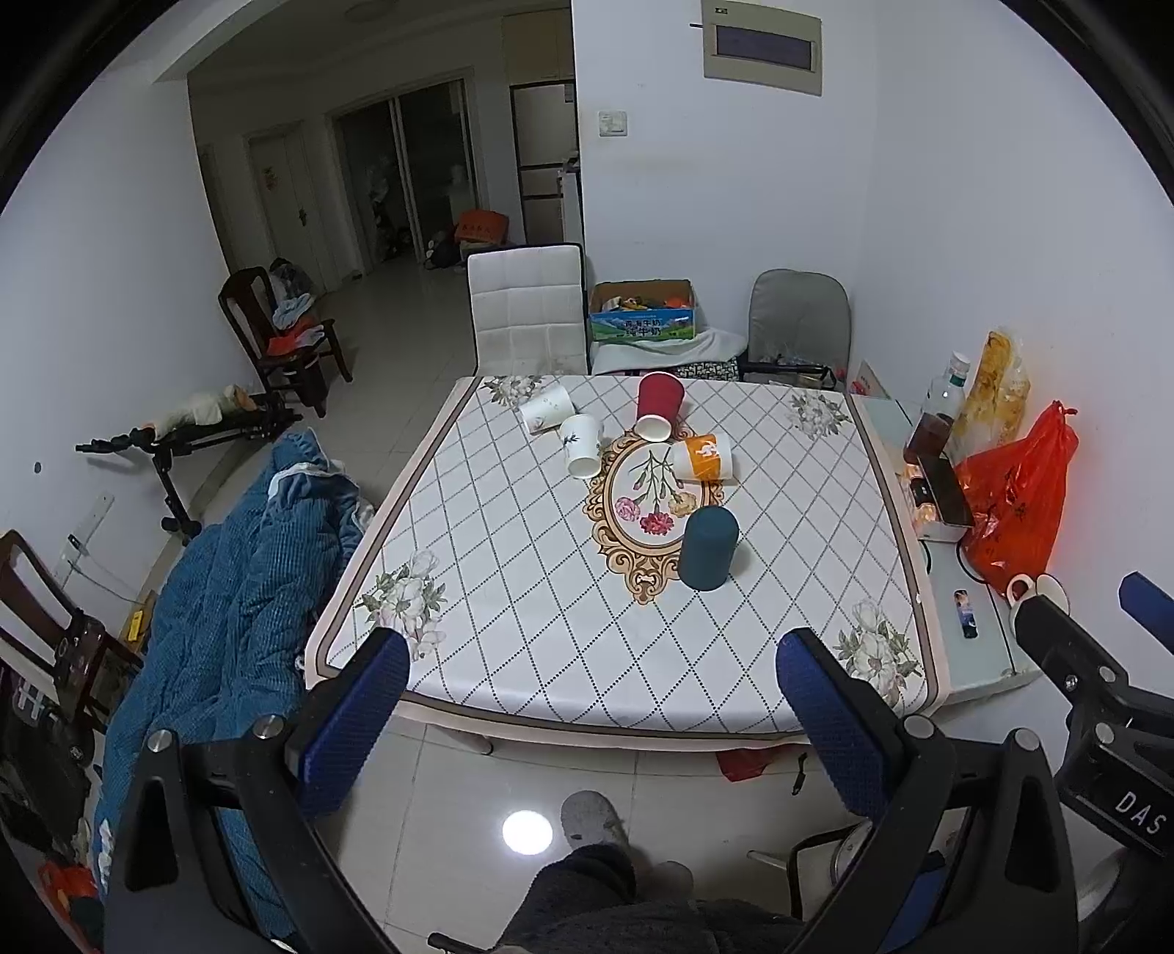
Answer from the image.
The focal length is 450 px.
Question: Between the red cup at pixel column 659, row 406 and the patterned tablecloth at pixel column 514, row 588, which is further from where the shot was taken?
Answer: The red cup

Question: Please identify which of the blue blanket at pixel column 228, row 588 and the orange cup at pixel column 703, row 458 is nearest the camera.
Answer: The orange cup

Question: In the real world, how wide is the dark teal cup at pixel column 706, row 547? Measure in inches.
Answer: 2.7in

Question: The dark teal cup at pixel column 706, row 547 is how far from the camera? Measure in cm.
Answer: 53.6cm

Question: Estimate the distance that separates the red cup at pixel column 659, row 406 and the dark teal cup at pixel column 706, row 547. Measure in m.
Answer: 0.327m

